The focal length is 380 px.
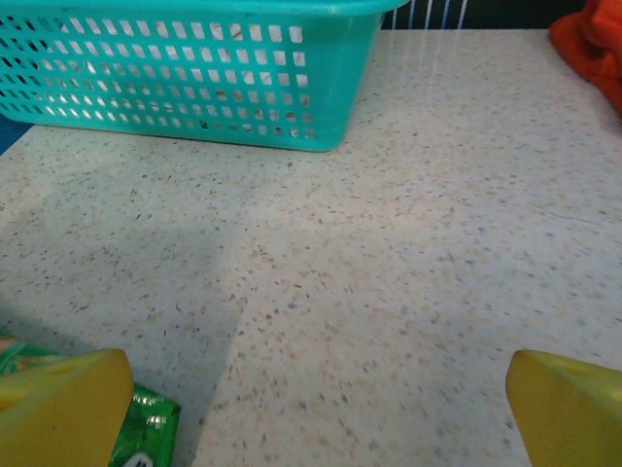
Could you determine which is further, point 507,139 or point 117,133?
point 117,133

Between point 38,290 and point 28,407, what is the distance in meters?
0.159

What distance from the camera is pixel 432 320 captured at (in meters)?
0.174

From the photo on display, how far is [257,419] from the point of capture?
14.8cm

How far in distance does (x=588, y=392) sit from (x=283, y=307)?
0.131m

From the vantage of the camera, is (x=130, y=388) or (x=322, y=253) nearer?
(x=130, y=388)

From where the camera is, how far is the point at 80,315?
184 millimetres

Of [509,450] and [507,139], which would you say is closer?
[509,450]

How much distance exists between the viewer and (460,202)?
0.738 feet

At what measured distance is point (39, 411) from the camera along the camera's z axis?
2.59 inches

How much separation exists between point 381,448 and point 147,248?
0.156m

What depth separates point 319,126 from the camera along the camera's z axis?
24.0 cm

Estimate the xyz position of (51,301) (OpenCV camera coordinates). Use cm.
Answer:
(-13.2, 3.5, 19.0)

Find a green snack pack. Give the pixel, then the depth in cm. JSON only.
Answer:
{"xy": [145, 434], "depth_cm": 13.6}

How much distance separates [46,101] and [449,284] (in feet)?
0.996

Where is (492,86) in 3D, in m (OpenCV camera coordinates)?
(0.154, -0.125, 0.319)

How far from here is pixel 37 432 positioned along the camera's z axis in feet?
0.215

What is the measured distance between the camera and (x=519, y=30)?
15.65 inches
